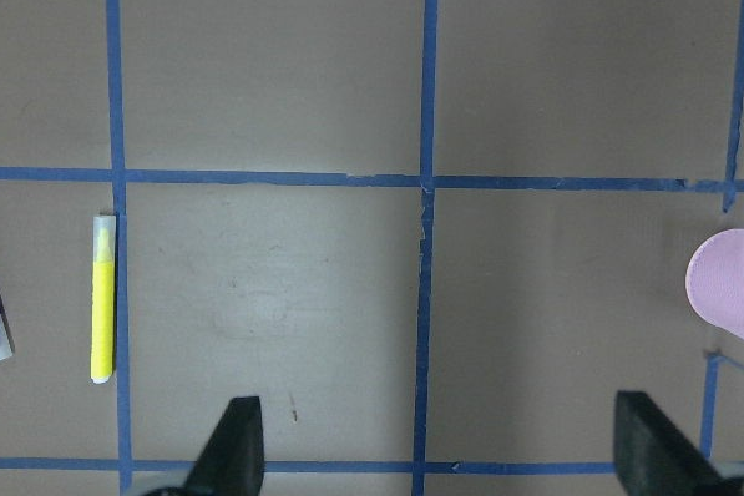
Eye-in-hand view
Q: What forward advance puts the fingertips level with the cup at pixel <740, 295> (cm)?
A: 23.6 centimeters.
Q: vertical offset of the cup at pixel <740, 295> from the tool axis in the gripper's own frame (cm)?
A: Down 3.6 centimeters.
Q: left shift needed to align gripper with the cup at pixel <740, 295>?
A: No.
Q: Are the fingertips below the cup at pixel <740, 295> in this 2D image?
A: Yes.
